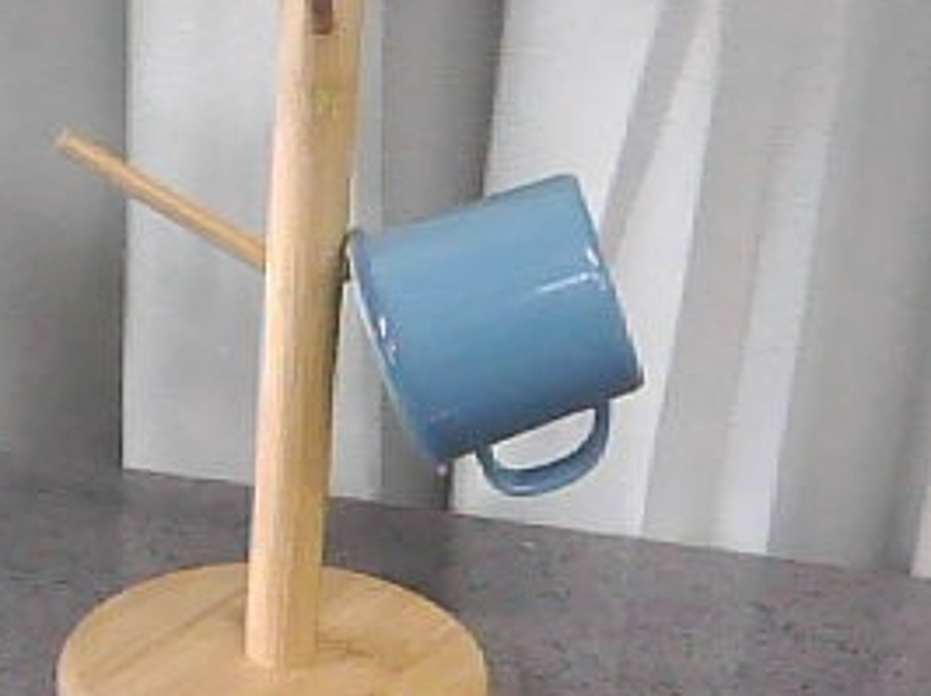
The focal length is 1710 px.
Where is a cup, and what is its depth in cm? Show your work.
Location: (488, 299)
Edges: (385, 383), (618, 306)
Apparent size = sqrt((618 - 385)^2 + (383 - 306)^2) = 245 px
True size ≈ 6.7 cm
Depth = focal length * true size / apparent size = 1710 * 6.7 / 245 = 46.8 cm
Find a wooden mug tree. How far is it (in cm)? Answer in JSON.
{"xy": [278, 676], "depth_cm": 52.6}
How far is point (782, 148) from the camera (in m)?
0.612
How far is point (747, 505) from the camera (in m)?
0.677
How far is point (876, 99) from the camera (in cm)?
60.6
